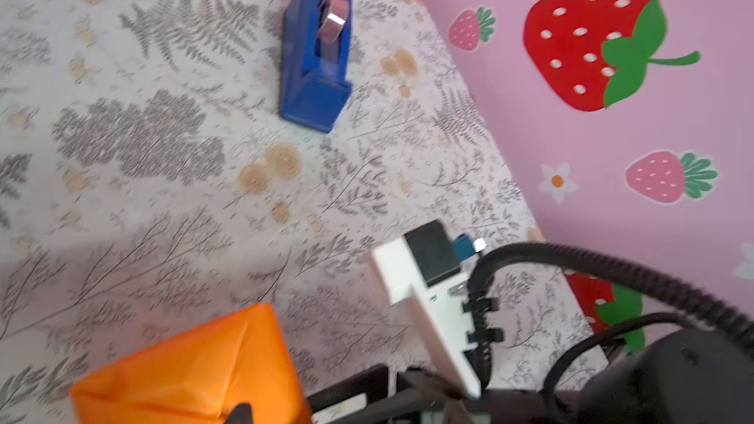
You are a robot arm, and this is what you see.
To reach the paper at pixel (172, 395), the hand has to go left.
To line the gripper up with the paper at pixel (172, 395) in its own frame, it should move 74 mm left and 61 mm down.
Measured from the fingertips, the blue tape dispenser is 365 mm away.
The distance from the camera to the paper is 170 mm.
